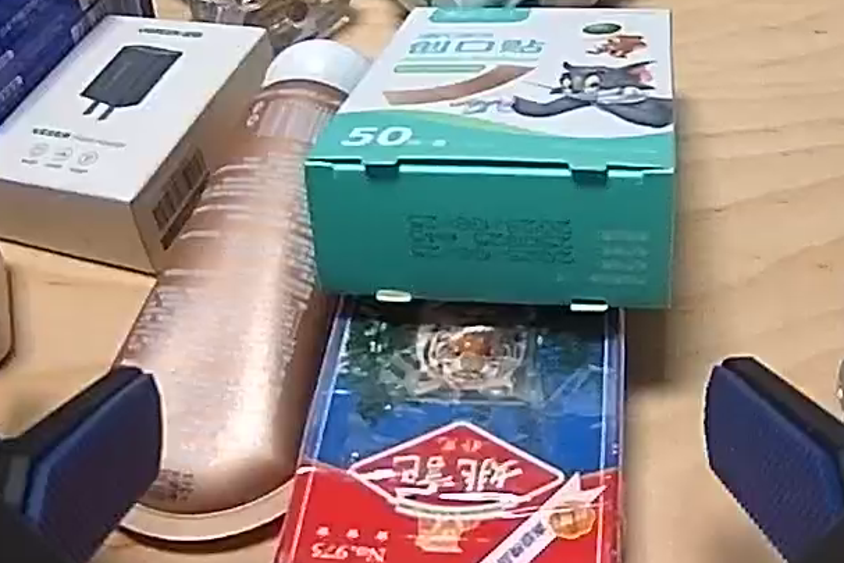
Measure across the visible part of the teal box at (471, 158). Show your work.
Actual size ≈ 6.6 cm
Opposite edges: (308, 156), (679, 162)
Apparent size = sqrt((679 - 308)^2 + (162 - 156)^2) = 371 px
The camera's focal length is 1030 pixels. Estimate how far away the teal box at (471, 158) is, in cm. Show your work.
Distance = focal length * actual size / apparent size = 1030 * 6.6 / 371 = 18.3 cm
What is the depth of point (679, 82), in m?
0.28
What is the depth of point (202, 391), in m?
0.19
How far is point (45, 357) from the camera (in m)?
0.23
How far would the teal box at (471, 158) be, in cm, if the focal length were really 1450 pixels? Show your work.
Distance = focal length * actual size / apparent size = 1450 * 6.6 / 371 = 25.8 cm
